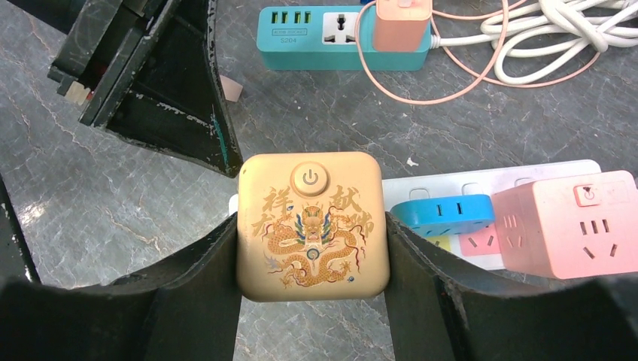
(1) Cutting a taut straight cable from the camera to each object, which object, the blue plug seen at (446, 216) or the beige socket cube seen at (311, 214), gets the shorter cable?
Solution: the beige socket cube
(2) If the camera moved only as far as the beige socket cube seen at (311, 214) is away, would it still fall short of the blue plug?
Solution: yes
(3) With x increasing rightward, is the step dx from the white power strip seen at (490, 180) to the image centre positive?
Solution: no
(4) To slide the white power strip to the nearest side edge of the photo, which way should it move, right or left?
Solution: right
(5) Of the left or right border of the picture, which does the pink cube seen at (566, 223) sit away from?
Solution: left
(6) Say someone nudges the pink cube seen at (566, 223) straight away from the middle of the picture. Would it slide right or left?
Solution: right
